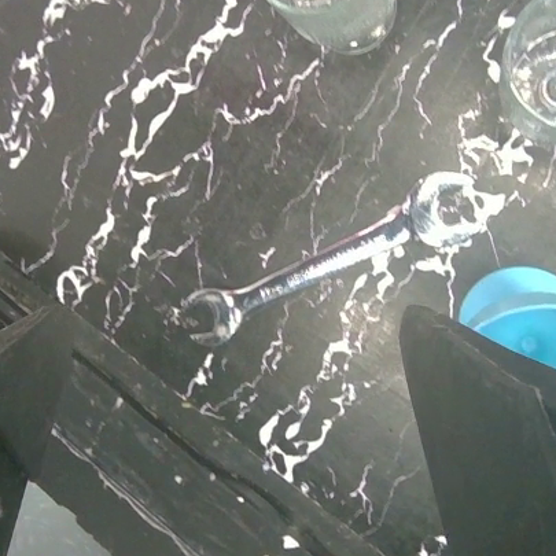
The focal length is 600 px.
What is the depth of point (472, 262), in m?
0.381
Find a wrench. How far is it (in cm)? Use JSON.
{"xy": [422, 220], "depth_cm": 38.6}
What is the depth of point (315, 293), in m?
0.419
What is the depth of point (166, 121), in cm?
45.2
